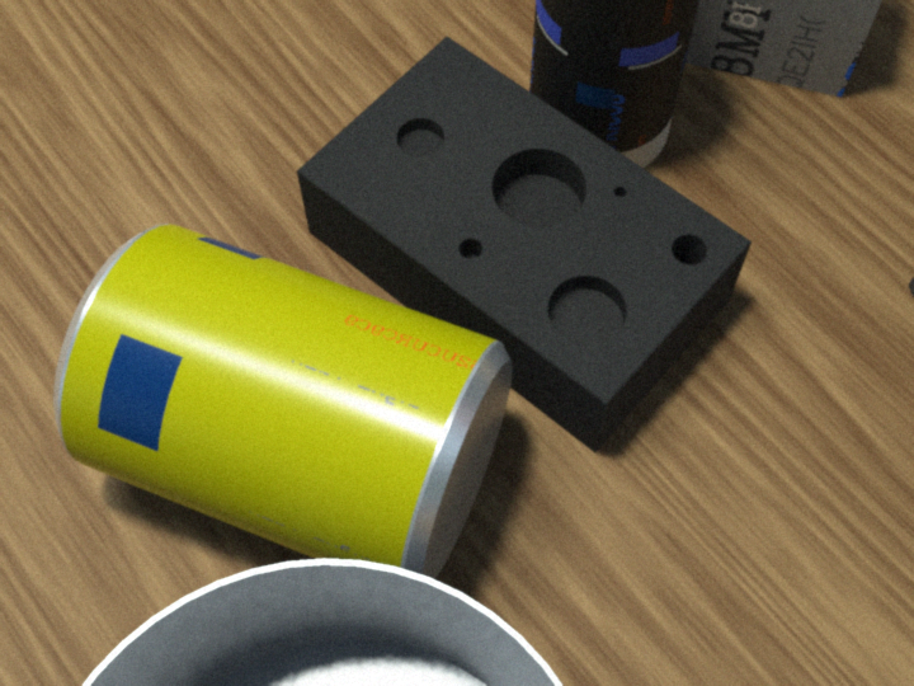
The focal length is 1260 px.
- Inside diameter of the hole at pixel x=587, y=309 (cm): 2.3 cm
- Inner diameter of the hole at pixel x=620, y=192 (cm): 0.4 cm
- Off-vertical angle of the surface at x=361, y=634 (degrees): 2°
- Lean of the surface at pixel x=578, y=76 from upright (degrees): 0°
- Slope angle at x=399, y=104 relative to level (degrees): 0°
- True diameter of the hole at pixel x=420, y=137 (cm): 1.5 cm
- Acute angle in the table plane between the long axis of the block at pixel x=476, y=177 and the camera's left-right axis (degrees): 41°
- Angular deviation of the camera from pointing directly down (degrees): 27°
